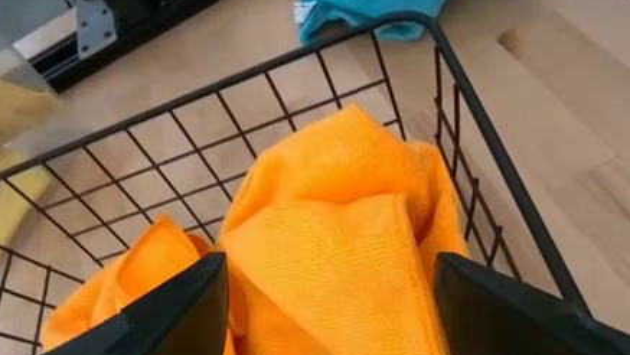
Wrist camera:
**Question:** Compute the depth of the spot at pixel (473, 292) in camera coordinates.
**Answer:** 8.9 centimeters

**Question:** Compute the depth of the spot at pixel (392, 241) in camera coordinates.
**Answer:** 20.6 centimeters

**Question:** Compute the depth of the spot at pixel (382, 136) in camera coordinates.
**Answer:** 24.7 centimeters

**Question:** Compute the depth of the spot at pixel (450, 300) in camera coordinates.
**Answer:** 10.0 centimeters

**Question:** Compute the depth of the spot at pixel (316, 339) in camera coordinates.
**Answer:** 19.7 centimeters

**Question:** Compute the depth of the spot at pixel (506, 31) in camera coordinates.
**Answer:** 37.1 centimeters

